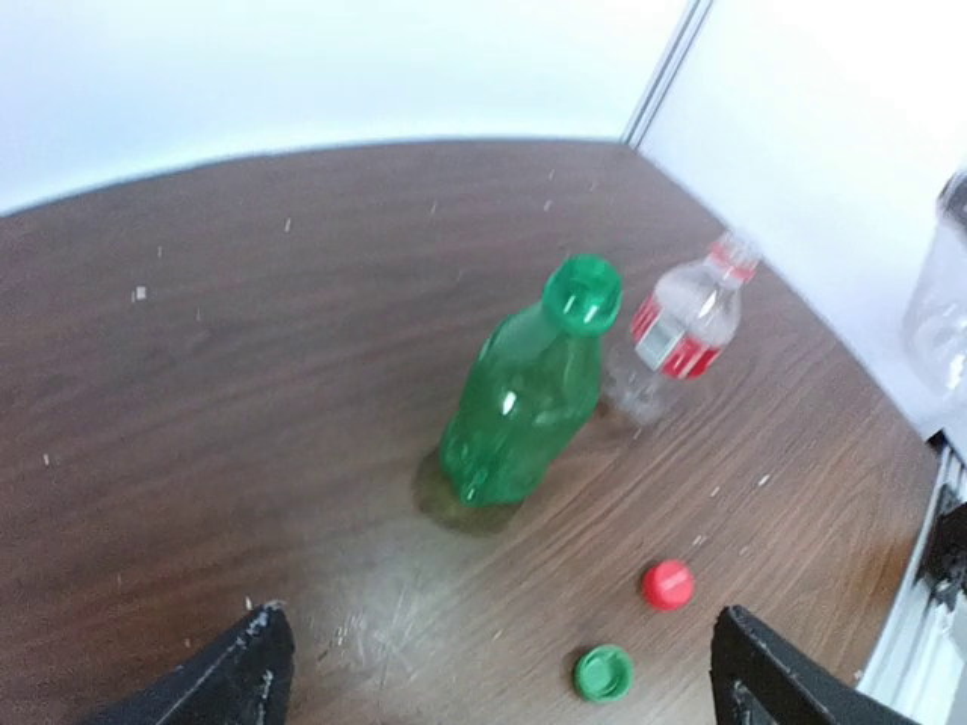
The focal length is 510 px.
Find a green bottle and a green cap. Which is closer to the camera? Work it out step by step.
Green bottle: at (532, 388), depth ~ 21.4 cm
Green cap: at (606, 671), depth ~ 24.5 cm
Compare the depths: 21.4 < 24.5
Closer: green bottle
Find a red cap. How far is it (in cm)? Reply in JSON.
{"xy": [670, 582], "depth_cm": 28.1}
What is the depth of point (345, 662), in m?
0.215
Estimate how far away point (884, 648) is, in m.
0.301
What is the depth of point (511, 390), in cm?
21.8
